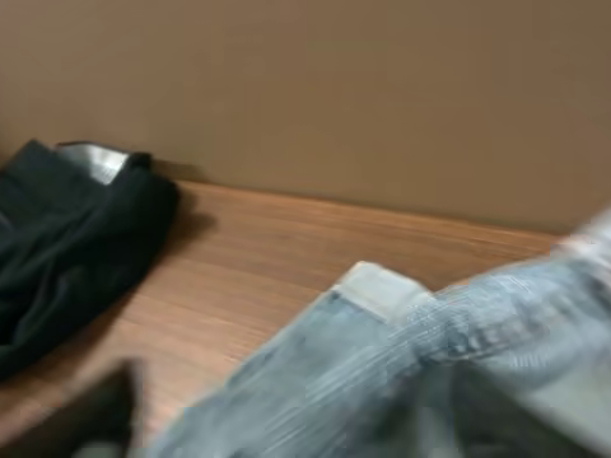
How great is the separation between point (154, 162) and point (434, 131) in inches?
13.20

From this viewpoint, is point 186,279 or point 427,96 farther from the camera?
point 186,279

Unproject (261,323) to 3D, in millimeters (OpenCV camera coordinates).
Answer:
(-32, 70, 305)

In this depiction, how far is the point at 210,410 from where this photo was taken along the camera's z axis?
264mm

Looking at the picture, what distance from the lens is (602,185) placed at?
254mm

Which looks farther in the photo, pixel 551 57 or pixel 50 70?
pixel 50 70

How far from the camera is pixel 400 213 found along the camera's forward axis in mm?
352

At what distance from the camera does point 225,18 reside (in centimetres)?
28.9

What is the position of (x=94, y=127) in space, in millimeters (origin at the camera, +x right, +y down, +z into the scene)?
(-255, -123, 495)

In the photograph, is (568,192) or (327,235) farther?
(327,235)

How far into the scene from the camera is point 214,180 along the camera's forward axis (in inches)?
17.85

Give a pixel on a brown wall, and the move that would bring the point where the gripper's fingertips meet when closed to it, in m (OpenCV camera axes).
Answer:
(407, 89), offset (0.067, -0.125, 0.171)

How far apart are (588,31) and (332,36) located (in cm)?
13.8

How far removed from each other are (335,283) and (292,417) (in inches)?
4.10

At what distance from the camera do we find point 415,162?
1.012ft

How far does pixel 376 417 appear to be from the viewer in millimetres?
234

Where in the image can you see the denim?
[407,344]

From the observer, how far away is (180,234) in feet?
1.34
